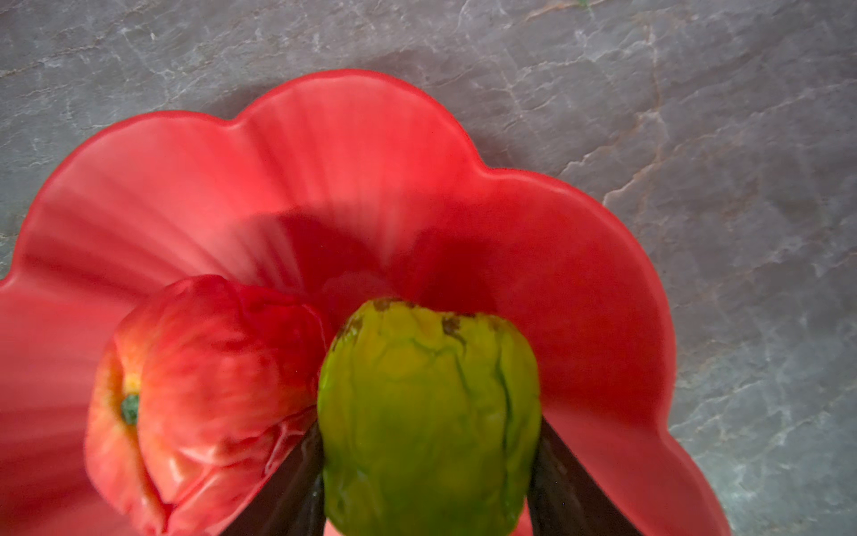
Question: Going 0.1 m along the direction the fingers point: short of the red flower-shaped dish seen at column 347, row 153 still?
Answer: nope

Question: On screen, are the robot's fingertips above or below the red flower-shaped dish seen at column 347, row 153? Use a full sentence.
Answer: In the picture, the robot's fingertips are below the red flower-shaped dish seen at column 347, row 153.

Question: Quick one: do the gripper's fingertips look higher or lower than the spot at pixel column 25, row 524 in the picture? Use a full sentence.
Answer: In the picture, the gripper's fingertips appear higher than the spot at pixel column 25, row 524.

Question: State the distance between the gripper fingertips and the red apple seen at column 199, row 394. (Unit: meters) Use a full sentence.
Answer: Distance from the claw tips to the red apple seen at column 199, row 394 is estimated at 0.061 m.

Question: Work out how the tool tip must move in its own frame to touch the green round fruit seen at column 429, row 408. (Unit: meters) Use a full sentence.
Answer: The fingertips will meet the green round fruit seen at column 429, row 408 after a gripper-frame move of 0.002 m to the right, 0.026 m up and 0.013 m back.

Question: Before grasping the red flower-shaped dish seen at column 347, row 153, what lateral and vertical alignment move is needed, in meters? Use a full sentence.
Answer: The horizontal and vertical correction to target the red flower-shaped dish seen at column 347, row 153 is 0.027 m to the left and 0.070 m up.

